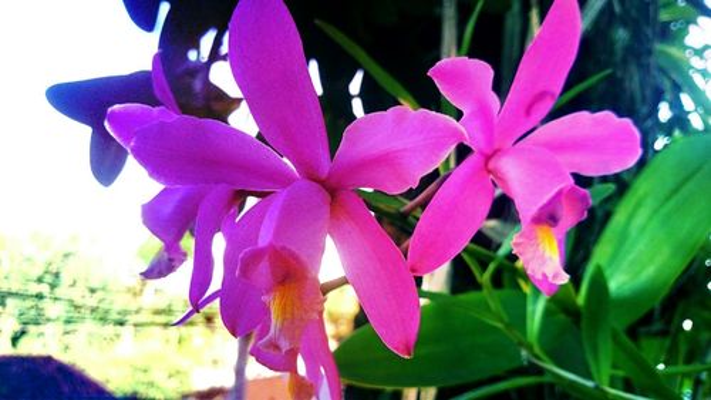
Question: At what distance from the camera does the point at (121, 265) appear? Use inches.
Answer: 21.8 in

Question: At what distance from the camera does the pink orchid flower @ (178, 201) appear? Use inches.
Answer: 16.3 in

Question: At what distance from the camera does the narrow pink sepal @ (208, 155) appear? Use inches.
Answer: 15.2 in

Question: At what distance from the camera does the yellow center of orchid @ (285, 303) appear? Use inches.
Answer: 15.2 in

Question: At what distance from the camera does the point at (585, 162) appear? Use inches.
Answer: 16.9 in

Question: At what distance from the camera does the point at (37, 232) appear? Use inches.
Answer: 20.5 in

